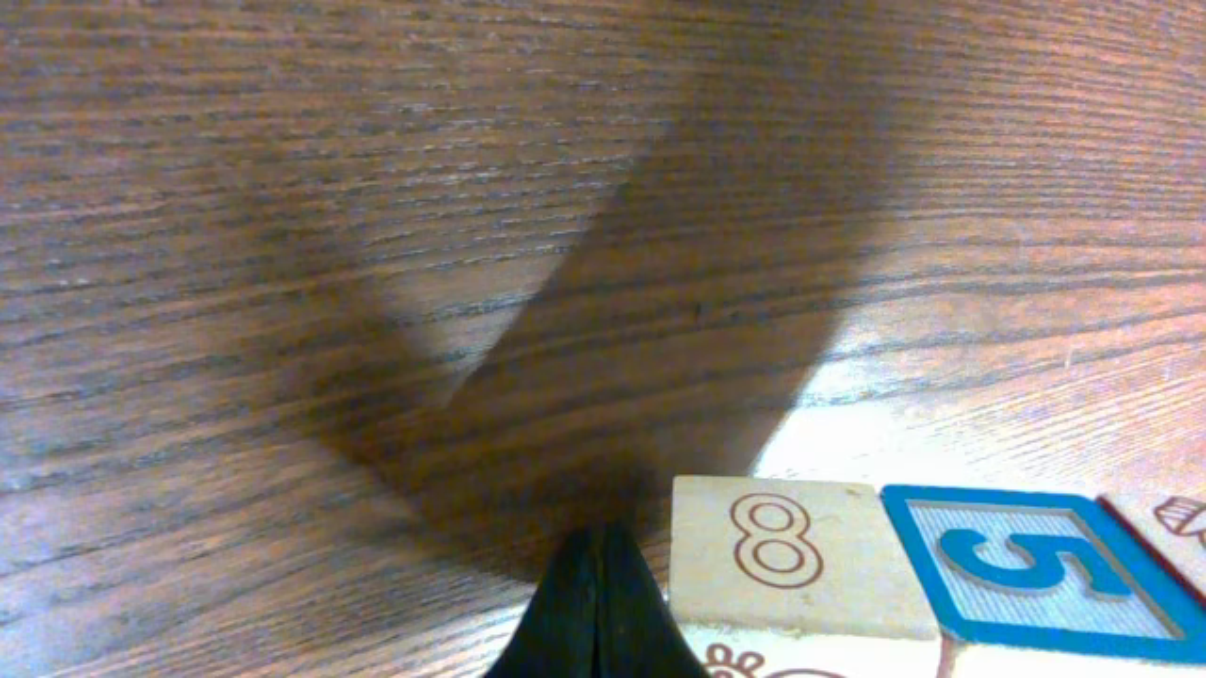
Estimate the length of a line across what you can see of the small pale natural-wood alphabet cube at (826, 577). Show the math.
Real span: about 3.2 cm
Opposite edges: (669, 577), (914, 577)
Apparent span = 914 - 669 = 245 px
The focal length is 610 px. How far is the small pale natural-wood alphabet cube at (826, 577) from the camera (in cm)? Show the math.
Depth = focal length * real span / apparent span = 610 * 3.2 / 245 = 8.0 cm
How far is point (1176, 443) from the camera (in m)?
0.208
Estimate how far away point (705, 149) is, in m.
0.089
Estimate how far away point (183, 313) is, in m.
0.064
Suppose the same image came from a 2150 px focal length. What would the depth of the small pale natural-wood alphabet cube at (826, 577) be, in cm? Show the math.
Depth = focal length * real span / apparent span = 2150 * 3.2 / 245 = 28.1 cm
